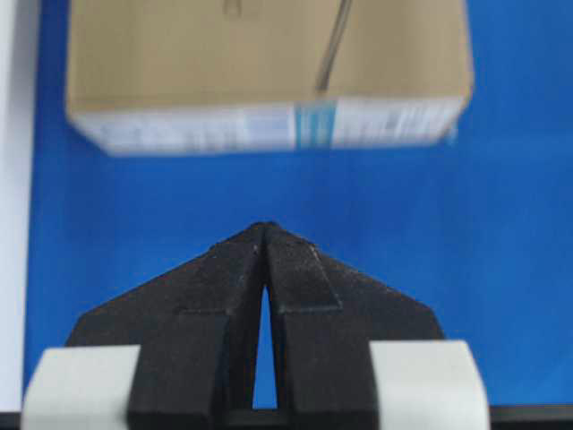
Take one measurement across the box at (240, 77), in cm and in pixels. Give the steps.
Actual size: about 20.4 cm
Edges: (66, 77), (472, 77)
Apparent size = 472 - 66 = 406 px
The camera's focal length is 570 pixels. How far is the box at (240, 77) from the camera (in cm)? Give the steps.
Depth = focal length * actual size / apparent size = 570 * 20.4 / 406 = 28.6 cm
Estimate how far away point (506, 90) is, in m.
0.345
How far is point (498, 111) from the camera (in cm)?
34.3
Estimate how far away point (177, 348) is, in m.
0.088
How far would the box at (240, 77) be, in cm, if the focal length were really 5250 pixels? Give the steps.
Depth = focal length * actual size / apparent size = 5250 * 20.4 / 406 = 263.8 cm
